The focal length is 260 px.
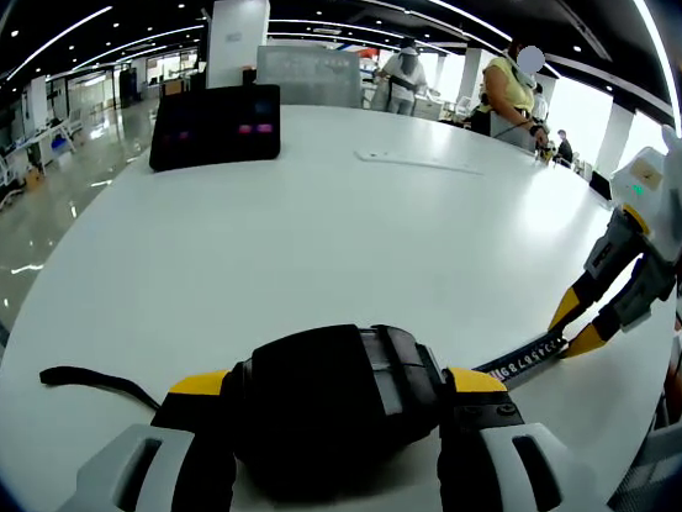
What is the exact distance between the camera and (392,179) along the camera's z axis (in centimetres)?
40.5

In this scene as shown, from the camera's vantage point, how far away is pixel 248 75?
3832 mm

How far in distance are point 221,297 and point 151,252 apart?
0.11 metres

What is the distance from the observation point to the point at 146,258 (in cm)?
20.8

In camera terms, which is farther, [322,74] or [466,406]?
[322,74]

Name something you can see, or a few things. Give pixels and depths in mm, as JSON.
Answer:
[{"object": "black tape measure case", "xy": [328, 405], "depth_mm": 64}]

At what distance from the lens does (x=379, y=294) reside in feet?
0.71

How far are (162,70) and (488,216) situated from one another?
6.26 metres

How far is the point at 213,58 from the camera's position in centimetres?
342.9

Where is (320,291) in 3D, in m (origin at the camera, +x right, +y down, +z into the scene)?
(-0.017, 0.029, 0.211)

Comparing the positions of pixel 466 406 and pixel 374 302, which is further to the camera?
pixel 374 302

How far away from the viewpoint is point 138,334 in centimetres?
14.8

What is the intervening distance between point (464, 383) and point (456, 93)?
685.7 cm

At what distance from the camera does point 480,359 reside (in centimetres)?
17.3

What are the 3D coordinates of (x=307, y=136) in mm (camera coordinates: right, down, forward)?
(-76, -270, 543)

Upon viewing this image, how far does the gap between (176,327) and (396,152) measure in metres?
0.52

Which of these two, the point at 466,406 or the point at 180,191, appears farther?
the point at 180,191

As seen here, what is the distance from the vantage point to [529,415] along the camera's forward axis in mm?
131
